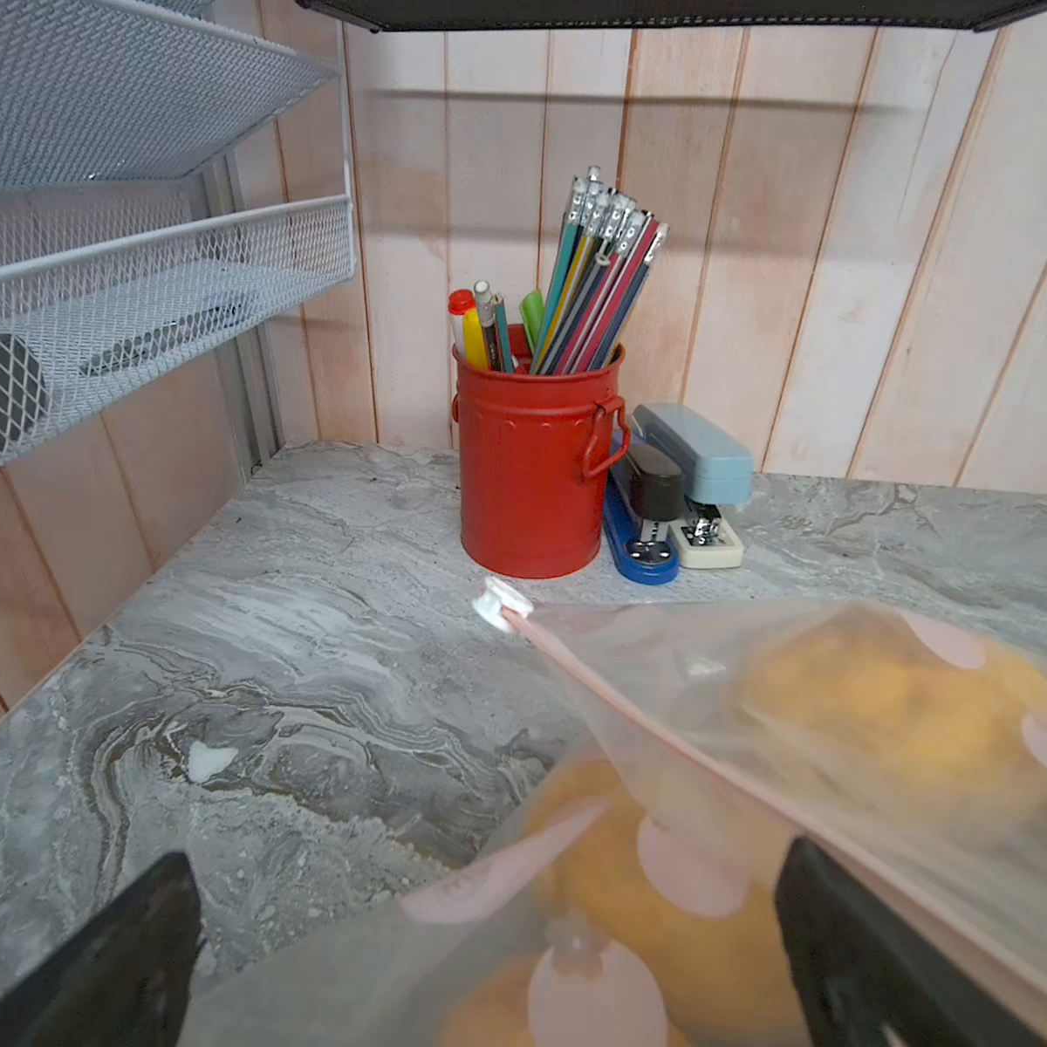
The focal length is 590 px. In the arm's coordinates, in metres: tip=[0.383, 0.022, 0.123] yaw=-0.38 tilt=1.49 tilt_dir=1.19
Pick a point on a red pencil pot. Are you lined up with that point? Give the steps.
Red pencil pot: at (530, 471)
Going straight down, the gripper lands: below the image
Gap right in the image ~ 0.023 m
Gap up in the image ~ 0.226 m
Image right, in the arm's axes = (cos(yaw), sin(yaw)) = (cos(-0.38), sin(-0.38)) = (0.929, -0.371)
Image up, in the arm's axes = (-sin(yaw), cos(yaw)) = (0.371, 0.929)
Move = gap right * image right + gap up * image up = 0.023 * (0.929, -0.371) + 0.226 * (0.371, 0.929) = (0.105, 0.201) m
Target = tip + move = (0.383, 0.022) + (0.105, 0.201) = (0.488, 0.223) m
Distance to move = sqrt(0.105**2 + 0.201**2) = 0.227 m
Lined up (within 0.02 m)? 0.227 >= 0.02, so no
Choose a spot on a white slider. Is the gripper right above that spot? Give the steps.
White slider: at (496, 604)
Going straight down, the gripper lands: below the image
Gap right in the image ~ 0.004 m
Gap up in the image ~ 0.203 m
Image right, in the arm's axes = (cos(yaw), sin(yaw)) = (cos(-0.38), sin(-0.38)) = (0.929, -0.371)
Image up, in the arm's axes = (-sin(yaw), cos(yaw)) = (0.371, 0.929)
Move = gap right * image right + gap up * image up = 0.004 * (0.929, -0.371) + 0.203 * (0.371, 0.929) = (0.079, 0.187) m
Target = tip + move = (0.383, 0.022) + (0.079, 0.187) = (0.462, 0.209) m
Distance to move = sqrt(0.079**2 + 0.187**2) = 0.203 m
Lined up (within 0.02 m)? 0.203 >= 0.02, so no
